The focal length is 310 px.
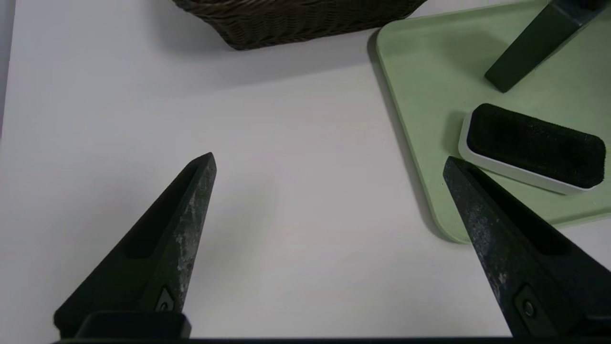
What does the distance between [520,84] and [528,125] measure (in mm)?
85

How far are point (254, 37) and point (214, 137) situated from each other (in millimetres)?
120

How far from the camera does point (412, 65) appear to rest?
36.1cm

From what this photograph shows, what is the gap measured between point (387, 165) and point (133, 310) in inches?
11.44

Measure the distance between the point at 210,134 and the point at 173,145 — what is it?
1.62 inches

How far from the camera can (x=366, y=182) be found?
31.6cm

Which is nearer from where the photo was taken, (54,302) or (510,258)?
(510,258)

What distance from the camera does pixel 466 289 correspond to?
0.927ft

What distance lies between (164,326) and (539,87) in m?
0.437

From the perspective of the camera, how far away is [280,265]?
0.951ft

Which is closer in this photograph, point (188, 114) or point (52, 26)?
point (188, 114)

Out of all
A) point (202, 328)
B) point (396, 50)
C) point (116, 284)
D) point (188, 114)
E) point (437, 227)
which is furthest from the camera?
point (396, 50)

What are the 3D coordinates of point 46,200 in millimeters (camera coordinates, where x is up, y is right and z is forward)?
(-27, -264, 310)

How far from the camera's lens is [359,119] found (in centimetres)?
34.0

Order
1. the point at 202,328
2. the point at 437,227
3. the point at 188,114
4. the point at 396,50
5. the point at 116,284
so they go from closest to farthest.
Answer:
1. the point at 116,284
2. the point at 202,328
3. the point at 437,227
4. the point at 188,114
5. the point at 396,50

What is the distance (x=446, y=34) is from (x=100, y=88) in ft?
1.374

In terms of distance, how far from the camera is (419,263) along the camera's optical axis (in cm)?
29.0

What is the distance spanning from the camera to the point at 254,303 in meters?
0.279

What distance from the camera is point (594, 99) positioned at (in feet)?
1.135

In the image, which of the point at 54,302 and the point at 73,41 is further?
the point at 73,41

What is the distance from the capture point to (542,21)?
0.882ft

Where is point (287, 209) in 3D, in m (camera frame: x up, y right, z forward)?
(-0.036, -0.018, 0.307)

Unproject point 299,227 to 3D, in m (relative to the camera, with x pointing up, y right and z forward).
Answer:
(-0.052, -0.006, 0.301)
